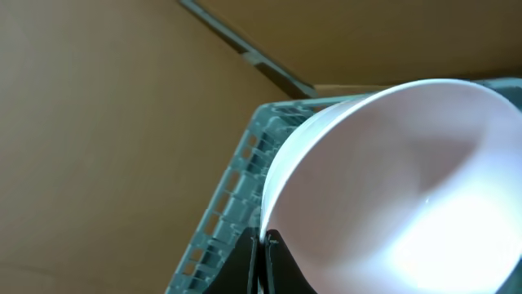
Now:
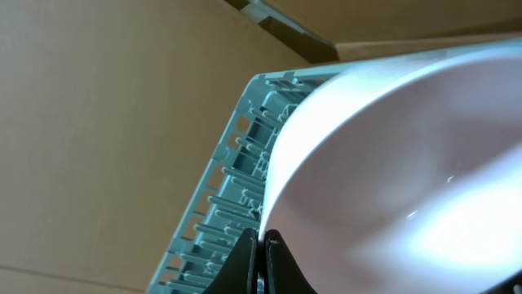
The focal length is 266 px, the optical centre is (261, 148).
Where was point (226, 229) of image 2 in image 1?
[240, 223]
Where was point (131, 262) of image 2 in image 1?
[146, 264]
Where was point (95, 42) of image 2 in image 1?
[135, 74]
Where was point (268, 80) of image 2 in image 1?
[276, 107]
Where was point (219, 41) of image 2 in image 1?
[227, 78]
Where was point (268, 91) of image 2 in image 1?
[271, 117]
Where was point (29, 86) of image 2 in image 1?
[80, 105]
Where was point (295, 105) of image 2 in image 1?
[291, 127]
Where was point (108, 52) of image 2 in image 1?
[144, 82]
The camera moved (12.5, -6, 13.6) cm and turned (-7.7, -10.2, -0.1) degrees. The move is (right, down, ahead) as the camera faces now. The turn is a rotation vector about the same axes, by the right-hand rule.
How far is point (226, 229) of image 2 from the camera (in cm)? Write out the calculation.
In image 1: (240, 223)
Lens distortion: small
Without the rotation = (240, 223) rotated by (7.7, 10.2, 0.1) degrees = (287, 186)
Shift in x = 287 - 226 = 61 px
Pixels from centre = 287 - 261 = 26 px
Depth = (focal length * move right - pixels from centre * move ahead) / shift = (266 * 12.5 - 26 * 13.6) / 61 = (3325 - 353.6) / 61 = 2971.4 / 61 = 48.7 cm
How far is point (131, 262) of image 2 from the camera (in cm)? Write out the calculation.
In image 1: (146, 264)
Lens distortion: small
Without the rotation = (146, 264) rotated by (7.7, 10.2, 0.1) degrees = (202, 218)
Shift in x = 202 - 131 = 71 px
Pixels from centre = 202 - 261 = -59 px
Depth = (focal length * move right - pixels from centre * move ahead) / shift = (266 * 12.5 - (-59) * 13.6) / 71 = (3325 - (-802.4)) / 71 = 4127.4 / 71 = 58.1 cm
